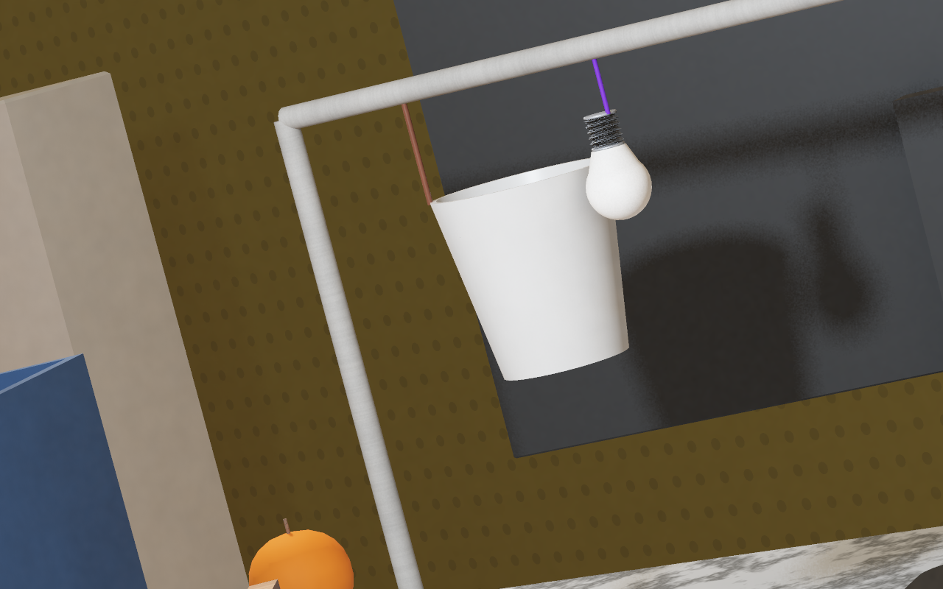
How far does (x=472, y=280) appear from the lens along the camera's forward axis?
1954mm

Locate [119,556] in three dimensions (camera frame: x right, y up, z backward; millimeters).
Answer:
(-227, -169, -2598)

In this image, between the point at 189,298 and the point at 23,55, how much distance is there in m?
0.492

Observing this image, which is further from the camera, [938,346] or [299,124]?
[938,346]

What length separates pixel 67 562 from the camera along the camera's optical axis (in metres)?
2.517

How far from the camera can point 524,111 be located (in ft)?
7.296

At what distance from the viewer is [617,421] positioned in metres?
2.238

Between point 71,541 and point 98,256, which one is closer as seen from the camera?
point 71,541

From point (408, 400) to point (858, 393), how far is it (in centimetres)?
88.7

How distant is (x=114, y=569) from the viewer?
101.77 inches

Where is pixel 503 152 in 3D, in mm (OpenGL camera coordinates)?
(18, 79, -2233)

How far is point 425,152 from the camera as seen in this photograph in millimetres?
5685

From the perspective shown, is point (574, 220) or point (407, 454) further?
point (407, 454)

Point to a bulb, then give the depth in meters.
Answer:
[614,171], 1.909 meters

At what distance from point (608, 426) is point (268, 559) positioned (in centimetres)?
47.8

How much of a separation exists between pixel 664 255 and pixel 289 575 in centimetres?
53.4

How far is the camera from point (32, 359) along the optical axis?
4389 millimetres

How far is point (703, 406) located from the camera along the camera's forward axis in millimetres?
2217
